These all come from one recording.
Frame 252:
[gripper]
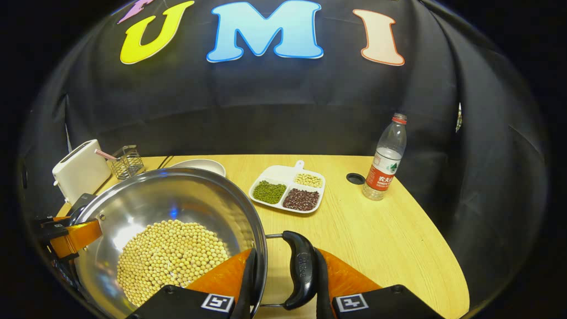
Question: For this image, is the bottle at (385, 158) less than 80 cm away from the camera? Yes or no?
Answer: Yes

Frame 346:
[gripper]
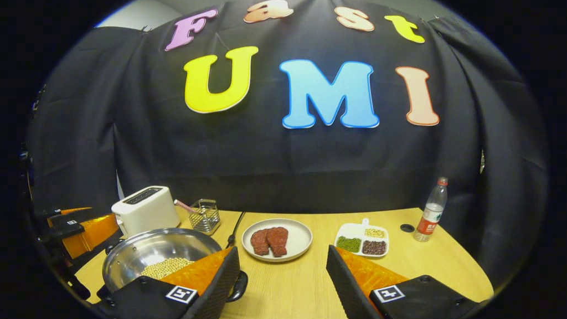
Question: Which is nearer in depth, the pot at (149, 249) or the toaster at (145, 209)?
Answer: That would be the pot.

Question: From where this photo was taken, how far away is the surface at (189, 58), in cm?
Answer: Depth: 61 cm.

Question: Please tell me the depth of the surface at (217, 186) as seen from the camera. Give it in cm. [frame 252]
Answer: It's about 20 cm away.

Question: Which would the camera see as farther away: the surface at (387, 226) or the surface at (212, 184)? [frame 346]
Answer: It would be the surface at (212, 184).

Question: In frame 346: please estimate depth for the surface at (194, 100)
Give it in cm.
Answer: 64 cm, roughly.

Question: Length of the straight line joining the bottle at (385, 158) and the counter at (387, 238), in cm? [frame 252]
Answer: Roughly 19 cm in a straight line.

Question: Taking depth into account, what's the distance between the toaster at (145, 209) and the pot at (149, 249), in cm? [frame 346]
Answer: Somewhere around 14 cm.

